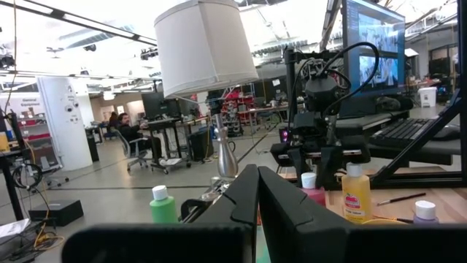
Would choosing the green bottle at x=163, y=204 be an error if the request was for whichever of the green bottle at x=163, y=204 and the yellow bottle at x=355, y=181 is further right in the image?
Answer:
yes
A gripper sweeps horizontally across the image from the left edge to the right edge. Which does it pass first, the pink bottle at x=307, y=177 or the green bottle at x=163, y=204?
Answer:
the green bottle
If the gripper shifted slightly left, as seen from its camera, would its distance to the yellow bottle at x=355, y=181 become larger or smaller?
Answer:
larger
Shifting the gripper to the camera's right: is that moving closer to the pink bottle at x=307, y=177?
Answer:
yes
